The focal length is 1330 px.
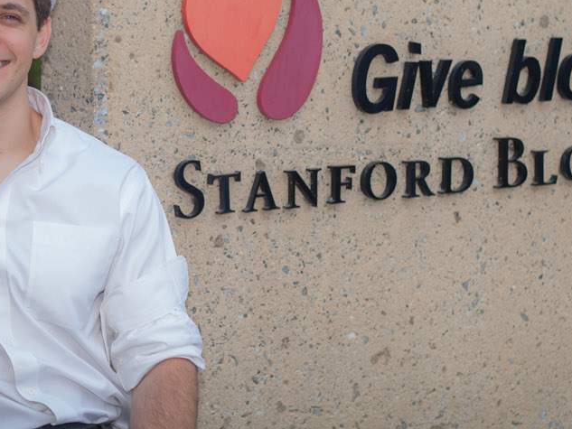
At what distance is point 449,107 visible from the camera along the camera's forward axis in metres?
3.65

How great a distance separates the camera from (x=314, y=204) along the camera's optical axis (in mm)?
3442

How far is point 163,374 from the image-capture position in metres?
2.78

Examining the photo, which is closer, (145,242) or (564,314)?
(145,242)

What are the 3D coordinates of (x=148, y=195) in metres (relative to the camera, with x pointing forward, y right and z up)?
(2.86, -0.30, 0.04)

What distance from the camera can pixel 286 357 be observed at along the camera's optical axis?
11.3 ft

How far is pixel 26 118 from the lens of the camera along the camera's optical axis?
2794mm

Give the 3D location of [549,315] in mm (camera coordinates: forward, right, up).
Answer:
(3872, 753, -287)

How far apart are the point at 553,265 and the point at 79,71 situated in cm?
153

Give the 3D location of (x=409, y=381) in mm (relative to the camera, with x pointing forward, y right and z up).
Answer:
(3636, 331, -447)

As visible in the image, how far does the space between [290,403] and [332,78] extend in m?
0.84

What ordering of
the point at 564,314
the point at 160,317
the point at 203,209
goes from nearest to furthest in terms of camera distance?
the point at 160,317
the point at 203,209
the point at 564,314

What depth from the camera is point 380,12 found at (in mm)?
3497

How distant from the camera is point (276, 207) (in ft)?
11.1

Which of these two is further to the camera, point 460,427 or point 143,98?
point 460,427

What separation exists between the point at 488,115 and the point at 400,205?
380 millimetres

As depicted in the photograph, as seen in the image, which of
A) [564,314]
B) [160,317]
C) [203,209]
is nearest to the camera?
[160,317]

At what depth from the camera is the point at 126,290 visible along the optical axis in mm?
2782

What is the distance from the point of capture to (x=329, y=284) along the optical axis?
3.49 metres

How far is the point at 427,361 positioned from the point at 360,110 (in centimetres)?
72

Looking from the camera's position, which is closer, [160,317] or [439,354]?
[160,317]

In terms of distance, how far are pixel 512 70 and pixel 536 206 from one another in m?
0.40

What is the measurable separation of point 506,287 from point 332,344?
58 cm
